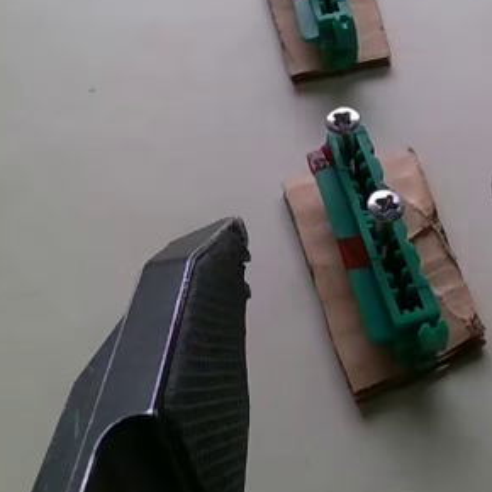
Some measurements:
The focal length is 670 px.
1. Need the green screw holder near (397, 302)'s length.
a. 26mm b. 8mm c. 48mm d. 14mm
c
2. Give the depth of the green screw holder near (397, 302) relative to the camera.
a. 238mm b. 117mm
b
